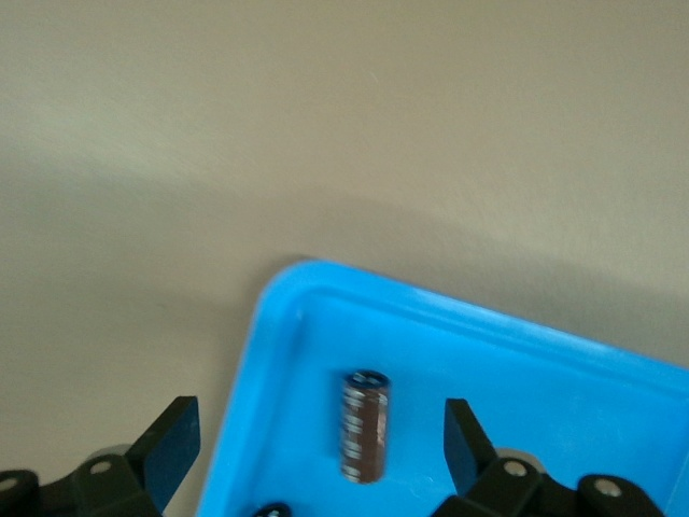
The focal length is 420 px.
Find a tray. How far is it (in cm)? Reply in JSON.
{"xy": [538, 400], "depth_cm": 27.8}
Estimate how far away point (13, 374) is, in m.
0.266
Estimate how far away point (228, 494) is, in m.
0.245
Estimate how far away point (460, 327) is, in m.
0.267
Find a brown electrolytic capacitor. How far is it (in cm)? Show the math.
Position in the image: (365, 425)
Endpoints: (362, 484), (366, 370)
Size in pixels = sqrt((366 - 362)^2 + (484 - 370)^2) = 114 px
Real size ≈ 6.8 cm
Distance = focal length * real size / size in pixels = 420 * 6.8 / 114 = 25.1 cm
